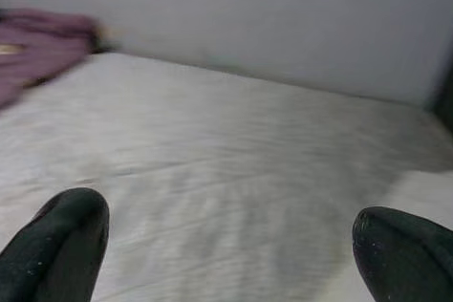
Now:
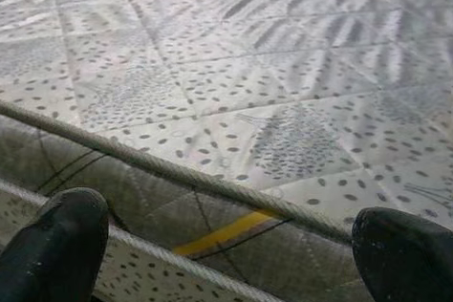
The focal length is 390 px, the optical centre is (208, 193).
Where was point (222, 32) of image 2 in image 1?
hidden
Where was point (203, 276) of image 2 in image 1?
out of view
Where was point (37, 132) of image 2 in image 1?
out of view
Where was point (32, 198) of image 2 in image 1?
out of view
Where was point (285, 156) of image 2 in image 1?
out of view
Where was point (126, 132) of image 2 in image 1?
out of view
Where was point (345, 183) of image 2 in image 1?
out of view
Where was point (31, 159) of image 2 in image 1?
out of view
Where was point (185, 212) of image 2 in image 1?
out of view
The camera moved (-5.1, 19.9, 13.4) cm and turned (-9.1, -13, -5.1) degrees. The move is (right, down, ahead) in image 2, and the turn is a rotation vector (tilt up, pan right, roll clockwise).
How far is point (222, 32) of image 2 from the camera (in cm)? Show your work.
Same point in image 1: hidden, so can't triangulate
Depth by eye ≈ 47.2 cm
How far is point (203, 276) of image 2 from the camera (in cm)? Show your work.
Same point in image 1: out of view, so can't triangulate
Depth by eye ≈ 29.4 cm
